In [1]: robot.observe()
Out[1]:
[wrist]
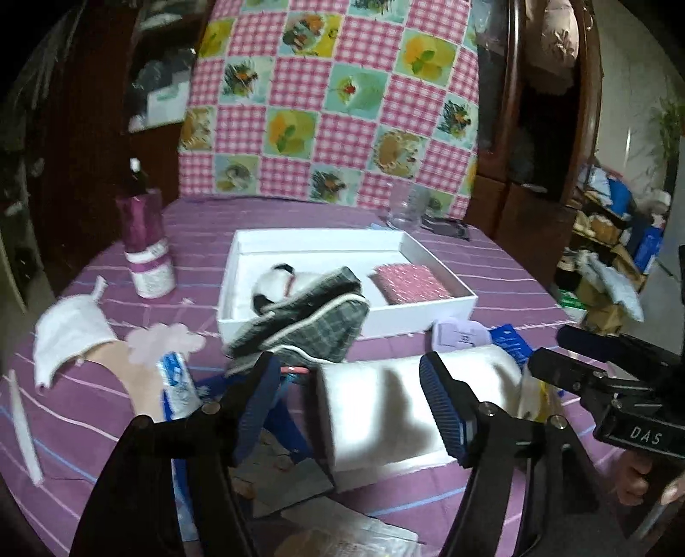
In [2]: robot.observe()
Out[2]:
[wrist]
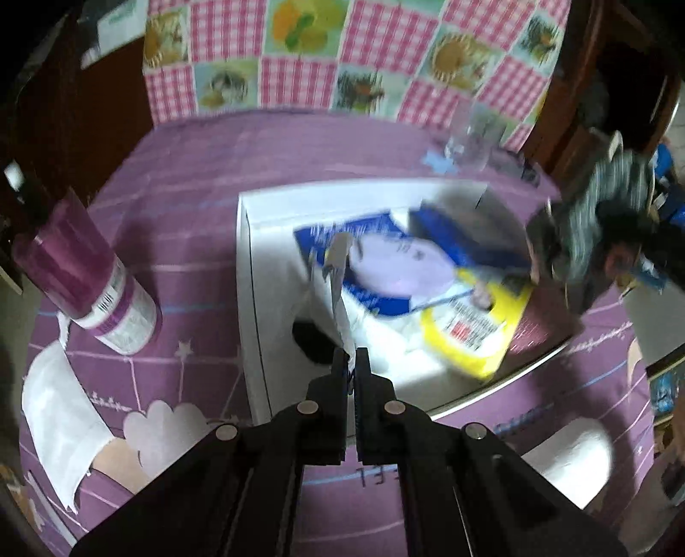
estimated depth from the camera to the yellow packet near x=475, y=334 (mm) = 160
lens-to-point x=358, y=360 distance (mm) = 110
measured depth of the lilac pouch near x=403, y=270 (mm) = 145
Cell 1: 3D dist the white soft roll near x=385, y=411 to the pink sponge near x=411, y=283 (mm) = 204
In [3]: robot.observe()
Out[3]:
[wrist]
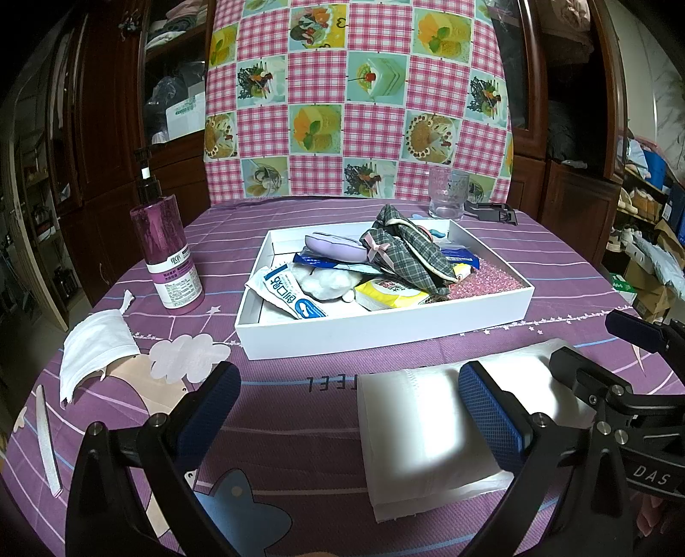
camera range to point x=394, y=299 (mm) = 217
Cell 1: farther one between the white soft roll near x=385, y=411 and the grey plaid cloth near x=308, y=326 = grey plaid cloth
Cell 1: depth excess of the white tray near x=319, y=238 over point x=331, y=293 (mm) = 226
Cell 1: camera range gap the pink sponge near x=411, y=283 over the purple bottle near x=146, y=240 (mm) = 94
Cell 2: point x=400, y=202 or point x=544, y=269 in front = point x=544, y=269
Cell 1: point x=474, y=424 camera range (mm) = 68
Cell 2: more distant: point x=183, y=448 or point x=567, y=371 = point x=567, y=371
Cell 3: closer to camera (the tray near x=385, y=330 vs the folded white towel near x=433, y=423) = folded white towel
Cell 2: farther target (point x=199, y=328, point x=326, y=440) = point x=199, y=328
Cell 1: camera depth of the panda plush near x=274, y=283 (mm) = 258
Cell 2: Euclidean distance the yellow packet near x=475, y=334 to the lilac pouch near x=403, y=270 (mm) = 70
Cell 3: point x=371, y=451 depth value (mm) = 92
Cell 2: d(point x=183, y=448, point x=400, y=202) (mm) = 283
